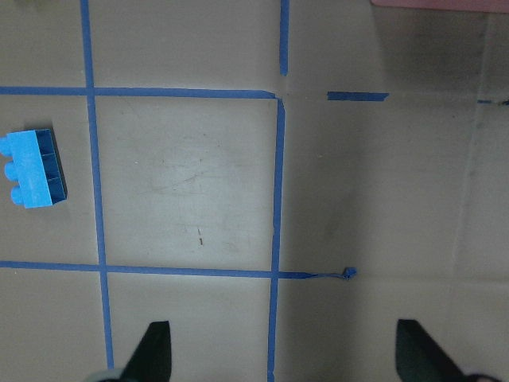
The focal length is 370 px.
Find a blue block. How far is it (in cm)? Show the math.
Location: (33, 167)
Edge pixels: (22, 131), (40, 206)
Size in pixels = sqrt((40 - 22)^2 + (206 - 131)^2) = 77 px
Physical size: about 9.5 cm
Distance = focal length * physical size / size in pixels = 370 * 9.5 / 77 = 45.6 cm
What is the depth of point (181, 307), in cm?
53.0
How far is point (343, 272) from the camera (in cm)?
50.8
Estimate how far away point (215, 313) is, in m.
0.530
